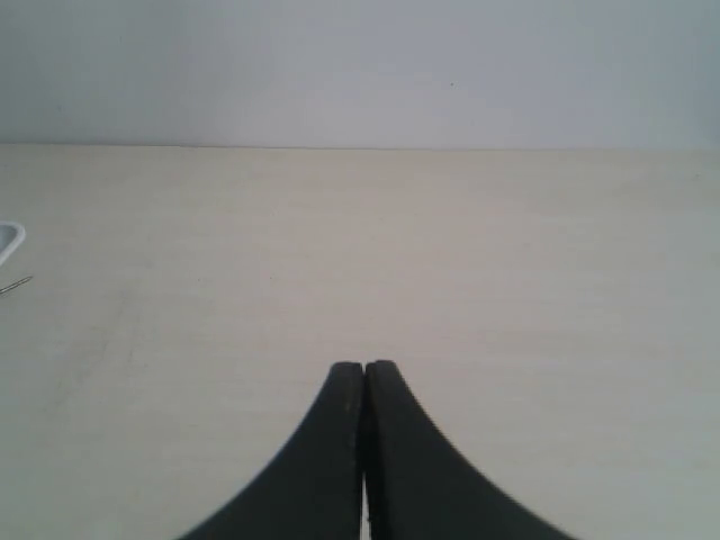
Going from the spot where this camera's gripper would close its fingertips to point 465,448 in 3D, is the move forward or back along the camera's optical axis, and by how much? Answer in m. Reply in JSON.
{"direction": "forward", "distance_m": 0.203}

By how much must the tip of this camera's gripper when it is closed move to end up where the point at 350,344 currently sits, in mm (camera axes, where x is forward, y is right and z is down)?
(272, -7, 34)

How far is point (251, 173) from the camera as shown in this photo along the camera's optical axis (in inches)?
24.32

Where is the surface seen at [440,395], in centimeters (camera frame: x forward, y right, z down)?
(35.5, 5.3, 9.4)

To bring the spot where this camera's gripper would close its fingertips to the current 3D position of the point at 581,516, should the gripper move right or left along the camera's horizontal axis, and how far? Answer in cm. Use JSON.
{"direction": "right", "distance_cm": 11.4}

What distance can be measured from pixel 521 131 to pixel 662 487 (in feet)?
1.473

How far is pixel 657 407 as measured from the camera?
0.350 meters

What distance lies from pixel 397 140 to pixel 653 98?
11.44 inches

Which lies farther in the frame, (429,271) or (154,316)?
(429,271)

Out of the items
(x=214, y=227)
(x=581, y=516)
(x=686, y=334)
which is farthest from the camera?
(x=214, y=227)

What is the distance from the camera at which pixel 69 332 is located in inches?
15.74

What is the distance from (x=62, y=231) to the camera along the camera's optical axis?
0.511m

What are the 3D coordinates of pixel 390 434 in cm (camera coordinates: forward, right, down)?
(8.6, 0.5, 2.9)

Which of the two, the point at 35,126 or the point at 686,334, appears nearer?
the point at 686,334

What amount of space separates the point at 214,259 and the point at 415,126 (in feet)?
1.008

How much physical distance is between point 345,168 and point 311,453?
22.38 inches

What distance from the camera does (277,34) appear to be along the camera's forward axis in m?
0.598

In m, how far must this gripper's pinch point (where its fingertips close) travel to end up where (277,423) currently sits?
0.233

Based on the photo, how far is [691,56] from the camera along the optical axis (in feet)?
1.978

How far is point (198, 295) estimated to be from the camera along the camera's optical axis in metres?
0.436

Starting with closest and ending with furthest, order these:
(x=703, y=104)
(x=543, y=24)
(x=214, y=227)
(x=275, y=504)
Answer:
1. (x=275, y=504)
2. (x=214, y=227)
3. (x=543, y=24)
4. (x=703, y=104)

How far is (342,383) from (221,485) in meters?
0.234

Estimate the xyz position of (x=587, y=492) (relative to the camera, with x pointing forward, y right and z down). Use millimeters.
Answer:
(302, 124, 131)

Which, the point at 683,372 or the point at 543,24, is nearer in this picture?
the point at 683,372

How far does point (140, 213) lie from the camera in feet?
1.773

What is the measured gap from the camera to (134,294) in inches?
17.18

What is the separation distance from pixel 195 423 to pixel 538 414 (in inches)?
8.22
